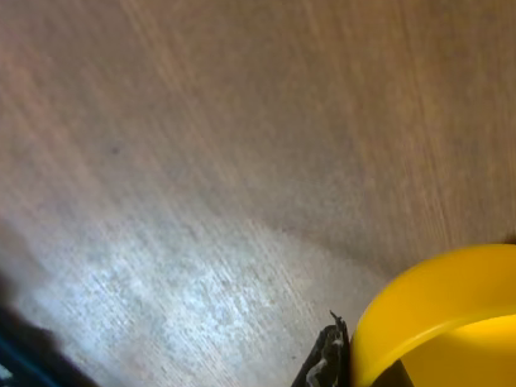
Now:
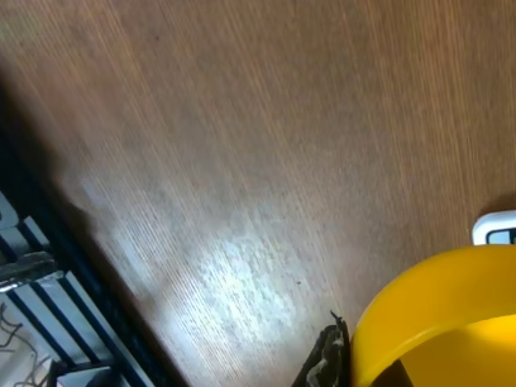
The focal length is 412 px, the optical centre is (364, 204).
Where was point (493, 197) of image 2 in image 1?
hidden
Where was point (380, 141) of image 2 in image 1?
[365, 219]
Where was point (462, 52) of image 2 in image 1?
[441, 129]
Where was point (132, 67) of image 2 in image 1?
[89, 183]
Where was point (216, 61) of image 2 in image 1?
[186, 166]
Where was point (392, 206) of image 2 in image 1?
[382, 275]
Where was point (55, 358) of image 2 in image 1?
out of view
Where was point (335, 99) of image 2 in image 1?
[317, 186]
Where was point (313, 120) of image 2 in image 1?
[295, 209]
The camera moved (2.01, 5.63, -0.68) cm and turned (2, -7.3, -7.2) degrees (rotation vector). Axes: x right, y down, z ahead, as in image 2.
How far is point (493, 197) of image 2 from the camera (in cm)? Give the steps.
In image 1: hidden, so can't triangulate
Depth ≈ 26.1 cm
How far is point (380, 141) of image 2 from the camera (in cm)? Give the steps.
In image 1: (365, 219)
Lens distortion: small
Corrected for the turn = (365, 219) rotated by (-2, 7.3, 7.2) degrees = (415, 237)
Shift in y = 237 − 141 = 96 px
Pixels from centre = 237 − 204 = 33 px
Depth = (focal length × move down − pixels from centre × move ahead) ÷ shift = (412 × 5.63 − 33 × (-0.68)) ÷ 96 = (2319.56 − (-22.44)) ÷ 96 = 2342 ÷ 96 = 24.4 cm
